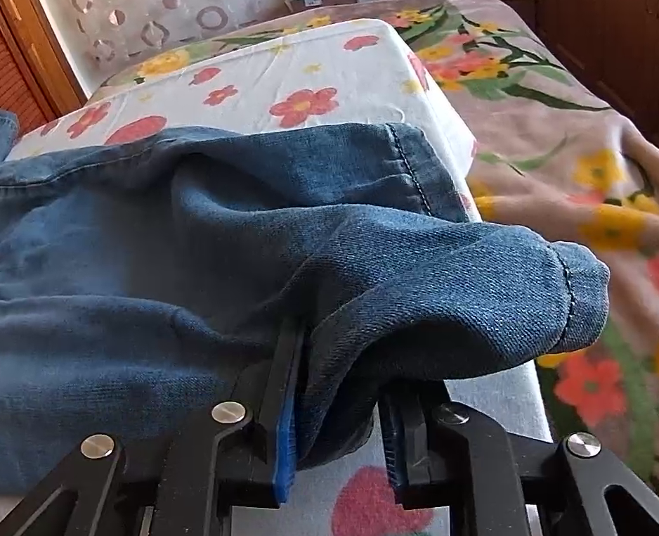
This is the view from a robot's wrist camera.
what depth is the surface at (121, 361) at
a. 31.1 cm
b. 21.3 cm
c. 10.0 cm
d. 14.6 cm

d.

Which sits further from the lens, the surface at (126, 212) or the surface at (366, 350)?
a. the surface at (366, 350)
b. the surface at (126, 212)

b.

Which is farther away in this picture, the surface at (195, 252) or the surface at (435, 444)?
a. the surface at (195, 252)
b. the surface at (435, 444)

a.

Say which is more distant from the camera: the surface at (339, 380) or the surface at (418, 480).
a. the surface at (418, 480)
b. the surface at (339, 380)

b.

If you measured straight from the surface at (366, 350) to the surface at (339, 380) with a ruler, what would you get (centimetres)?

0.8 cm

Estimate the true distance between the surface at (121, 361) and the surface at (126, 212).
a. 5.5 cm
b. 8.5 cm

b.

